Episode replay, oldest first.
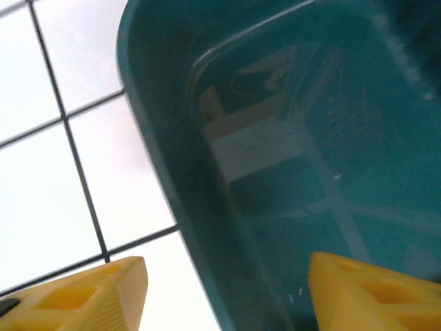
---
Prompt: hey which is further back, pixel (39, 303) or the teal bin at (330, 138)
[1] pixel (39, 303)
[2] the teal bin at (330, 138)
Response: [2]

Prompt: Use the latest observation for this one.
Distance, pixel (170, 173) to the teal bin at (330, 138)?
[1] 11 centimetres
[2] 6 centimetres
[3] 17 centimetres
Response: [1]

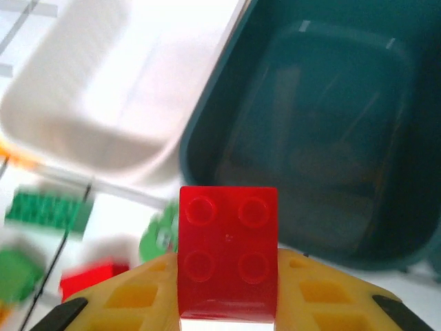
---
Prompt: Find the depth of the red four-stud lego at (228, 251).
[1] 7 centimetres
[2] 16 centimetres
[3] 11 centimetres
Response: [1]

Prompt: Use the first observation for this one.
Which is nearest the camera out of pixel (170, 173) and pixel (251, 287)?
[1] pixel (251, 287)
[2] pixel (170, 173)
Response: [2]

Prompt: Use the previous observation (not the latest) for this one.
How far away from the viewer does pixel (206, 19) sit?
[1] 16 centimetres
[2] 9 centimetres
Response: [1]

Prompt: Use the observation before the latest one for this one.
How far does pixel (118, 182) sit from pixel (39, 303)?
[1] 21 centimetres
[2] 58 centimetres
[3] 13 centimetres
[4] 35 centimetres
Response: [3]

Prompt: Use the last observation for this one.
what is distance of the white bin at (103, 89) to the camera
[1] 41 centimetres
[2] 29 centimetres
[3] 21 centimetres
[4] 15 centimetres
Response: [2]

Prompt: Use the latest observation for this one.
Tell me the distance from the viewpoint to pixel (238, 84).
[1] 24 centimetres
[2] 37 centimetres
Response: [1]

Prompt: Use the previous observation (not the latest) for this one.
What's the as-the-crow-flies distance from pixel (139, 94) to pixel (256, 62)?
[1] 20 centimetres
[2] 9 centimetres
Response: [2]

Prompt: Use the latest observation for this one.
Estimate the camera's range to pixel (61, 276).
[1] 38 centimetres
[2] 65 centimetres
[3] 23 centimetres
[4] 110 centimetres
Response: [3]

